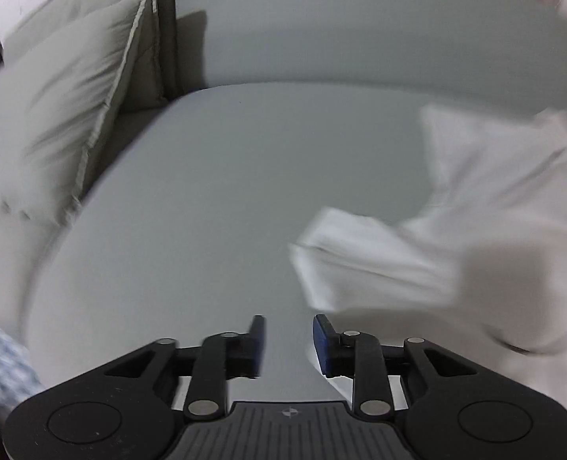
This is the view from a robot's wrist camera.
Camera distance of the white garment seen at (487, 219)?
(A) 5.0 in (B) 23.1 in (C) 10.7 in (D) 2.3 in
C

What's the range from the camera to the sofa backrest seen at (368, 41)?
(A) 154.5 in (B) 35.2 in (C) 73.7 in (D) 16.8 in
D

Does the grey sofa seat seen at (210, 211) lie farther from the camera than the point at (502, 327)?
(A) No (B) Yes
B

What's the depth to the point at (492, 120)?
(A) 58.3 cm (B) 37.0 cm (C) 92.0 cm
B

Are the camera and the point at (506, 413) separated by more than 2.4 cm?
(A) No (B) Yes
B

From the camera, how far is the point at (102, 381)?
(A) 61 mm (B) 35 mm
A

